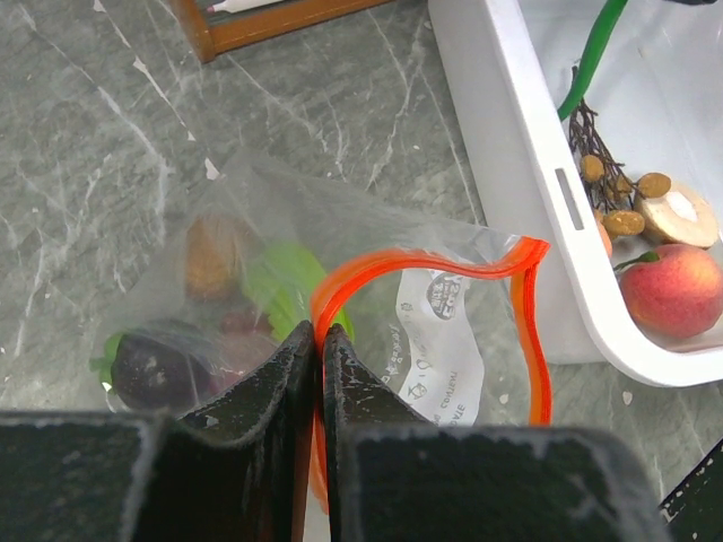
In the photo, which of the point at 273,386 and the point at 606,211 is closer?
the point at 273,386

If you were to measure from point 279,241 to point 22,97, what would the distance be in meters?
0.244

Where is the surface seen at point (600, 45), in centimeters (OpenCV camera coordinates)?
(18.9, -17.9, 39.3)

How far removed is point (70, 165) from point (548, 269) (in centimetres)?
36.8

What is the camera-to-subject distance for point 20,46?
15.66 inches

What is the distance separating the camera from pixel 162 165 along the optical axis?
0.390m

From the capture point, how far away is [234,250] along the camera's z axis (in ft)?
1.246

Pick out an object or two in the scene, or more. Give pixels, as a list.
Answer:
- limp clear bag [359, 220]

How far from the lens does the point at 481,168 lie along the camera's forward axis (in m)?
0.407

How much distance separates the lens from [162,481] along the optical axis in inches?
1.31

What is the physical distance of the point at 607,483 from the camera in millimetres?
33

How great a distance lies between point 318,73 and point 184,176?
0.155 meters

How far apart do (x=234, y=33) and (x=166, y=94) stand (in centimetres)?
7.8

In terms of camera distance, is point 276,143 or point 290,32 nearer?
point 276,143

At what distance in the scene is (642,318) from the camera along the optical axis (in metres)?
0.387

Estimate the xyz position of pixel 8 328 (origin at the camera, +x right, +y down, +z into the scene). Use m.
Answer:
(-0.251, 0.041, 0.333)

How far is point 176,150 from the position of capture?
396 mm
